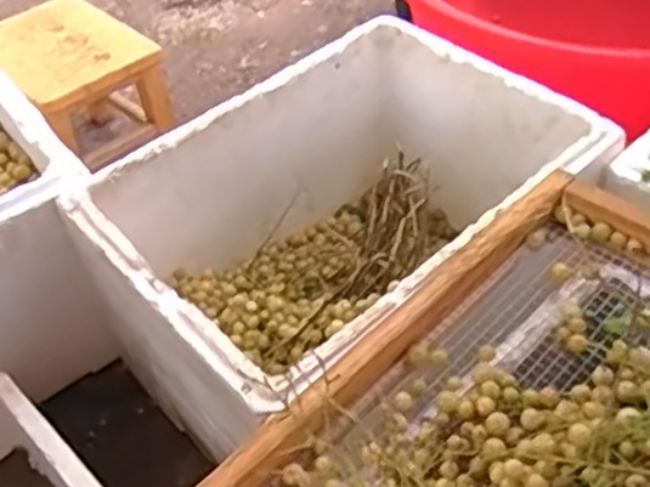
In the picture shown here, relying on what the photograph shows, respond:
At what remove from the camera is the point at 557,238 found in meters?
0.709

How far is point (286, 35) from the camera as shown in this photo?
1476mm

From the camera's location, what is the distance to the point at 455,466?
56.7 cm

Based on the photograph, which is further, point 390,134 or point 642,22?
point 642,22

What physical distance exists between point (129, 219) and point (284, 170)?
24.3cm

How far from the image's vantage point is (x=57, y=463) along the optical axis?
0.776 meters

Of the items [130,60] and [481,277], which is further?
[130,60]

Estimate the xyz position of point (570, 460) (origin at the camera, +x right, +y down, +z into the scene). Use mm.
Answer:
(160, 141, 537)

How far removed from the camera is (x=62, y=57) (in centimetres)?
109.5

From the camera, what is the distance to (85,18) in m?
1.137

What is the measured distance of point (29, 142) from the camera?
901 mm

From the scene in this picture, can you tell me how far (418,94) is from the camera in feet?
3.277

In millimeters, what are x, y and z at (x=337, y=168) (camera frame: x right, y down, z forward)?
(16, -98, 1062)

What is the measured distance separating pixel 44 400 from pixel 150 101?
1.397 ft

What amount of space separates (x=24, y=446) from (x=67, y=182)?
0.947 feet

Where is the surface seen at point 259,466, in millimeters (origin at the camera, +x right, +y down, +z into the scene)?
(-45, 153, 567)

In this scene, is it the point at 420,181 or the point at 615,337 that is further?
the point at 420,181

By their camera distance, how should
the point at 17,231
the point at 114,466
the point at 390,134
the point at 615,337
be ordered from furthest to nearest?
the point at 390,134 → the point at 114,466 → the point at 17,231 → the point at 615,337

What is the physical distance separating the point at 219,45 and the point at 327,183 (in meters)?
0.537

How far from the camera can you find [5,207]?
81.8 cm

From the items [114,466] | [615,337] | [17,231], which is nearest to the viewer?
[615,337]

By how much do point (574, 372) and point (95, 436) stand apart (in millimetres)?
587

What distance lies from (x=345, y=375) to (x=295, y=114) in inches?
17.38
